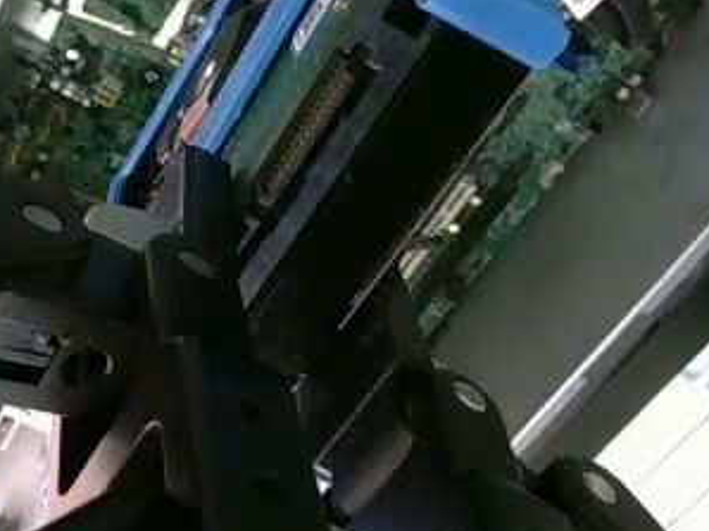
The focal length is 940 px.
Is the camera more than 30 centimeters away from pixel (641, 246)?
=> yes
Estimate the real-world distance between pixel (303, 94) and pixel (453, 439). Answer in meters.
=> Looks like 0.054 meters.
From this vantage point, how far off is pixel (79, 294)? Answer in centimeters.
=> 11.0 centimeters, roughly.
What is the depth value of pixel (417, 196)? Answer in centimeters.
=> Estimated at 13.4 centimeters.
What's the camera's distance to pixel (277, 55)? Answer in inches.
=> The camera is 5.9 inches from pixel (277, 55).
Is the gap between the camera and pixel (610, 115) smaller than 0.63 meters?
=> yes
